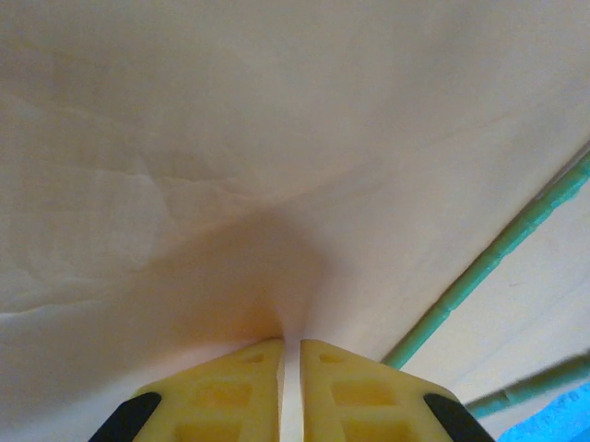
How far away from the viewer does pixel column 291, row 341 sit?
It's roughly 9.9 cm from the lens.
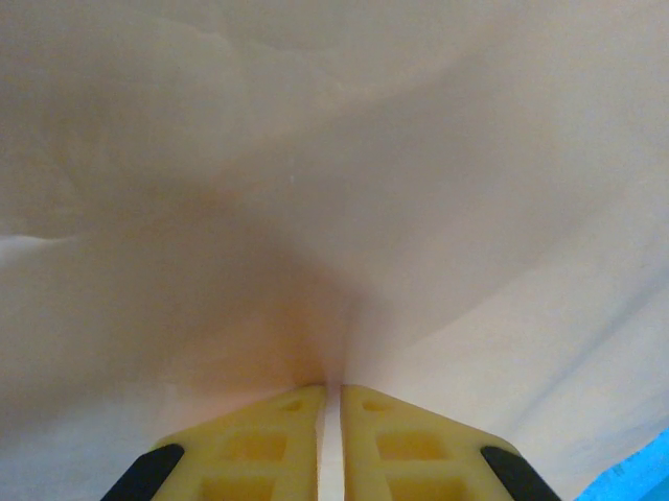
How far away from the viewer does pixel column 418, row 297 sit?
It's roughly 9.0 cm from the lens.
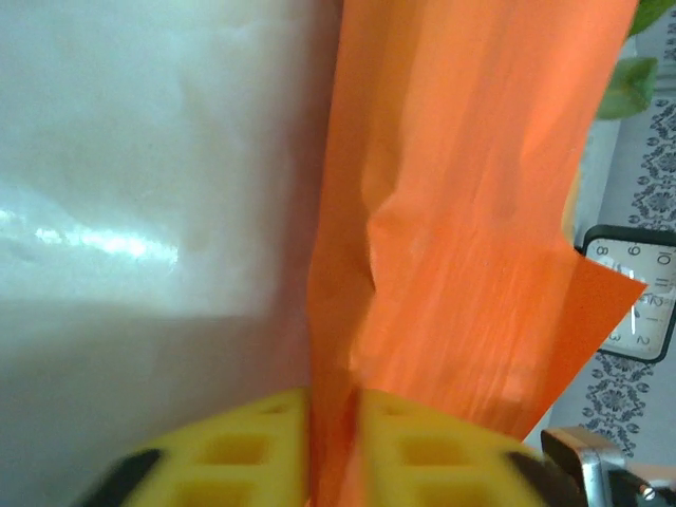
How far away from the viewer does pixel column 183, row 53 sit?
It's roughly 7.0 cm from the lens.
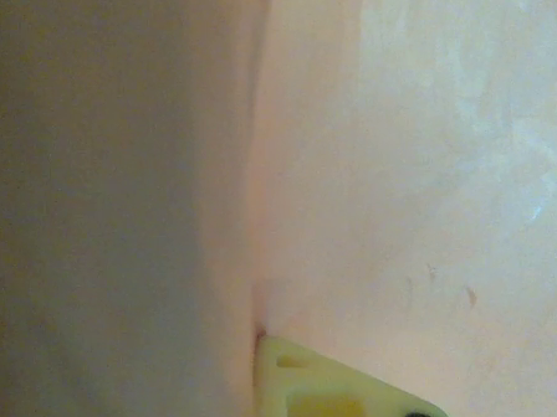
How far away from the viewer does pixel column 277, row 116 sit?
It's roughly 7.1 cm from the lens.
